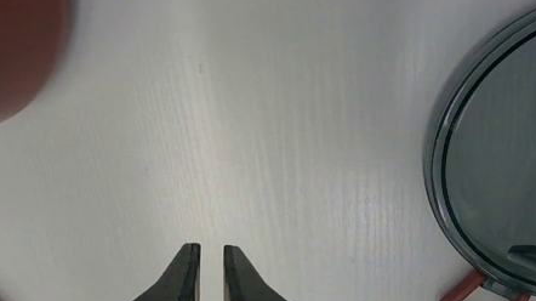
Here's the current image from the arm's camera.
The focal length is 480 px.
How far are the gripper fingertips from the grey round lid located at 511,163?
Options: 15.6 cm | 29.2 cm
15.6 cm
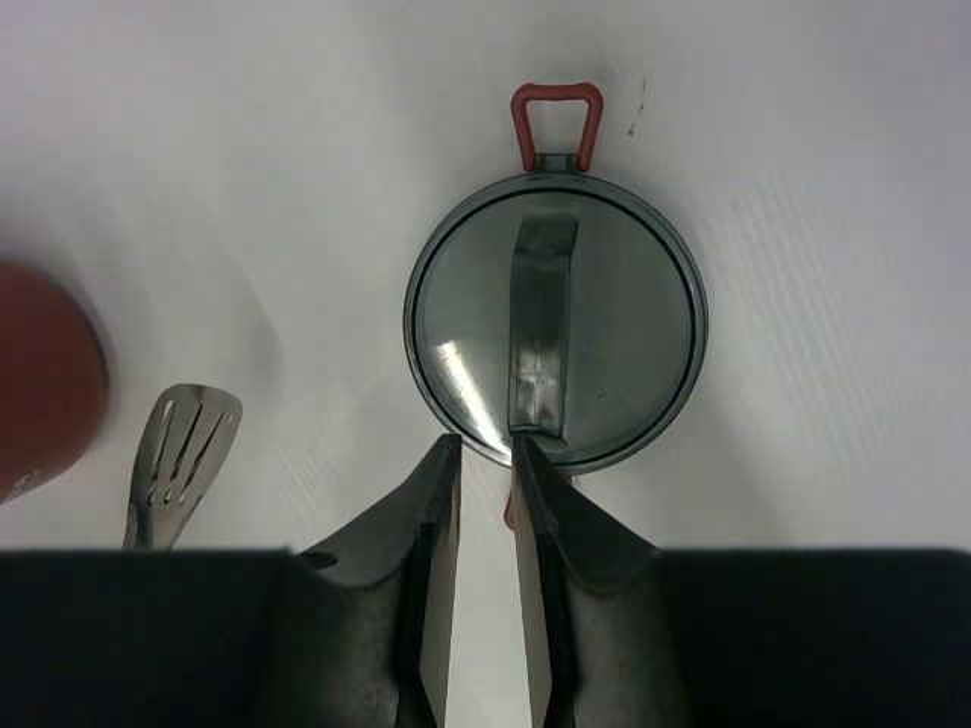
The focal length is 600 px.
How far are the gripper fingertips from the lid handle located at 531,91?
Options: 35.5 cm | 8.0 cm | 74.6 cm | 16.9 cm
16.9 cm
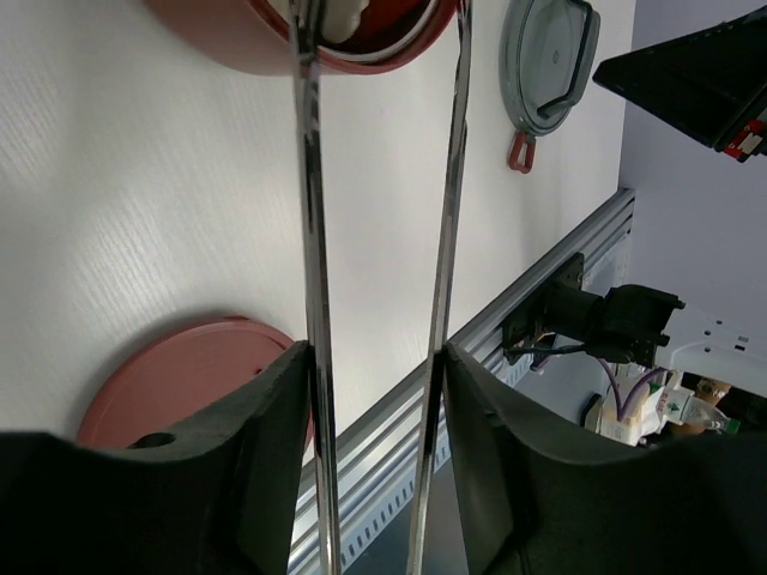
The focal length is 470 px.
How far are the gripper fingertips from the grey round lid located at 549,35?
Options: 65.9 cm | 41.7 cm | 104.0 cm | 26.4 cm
41.7 cm
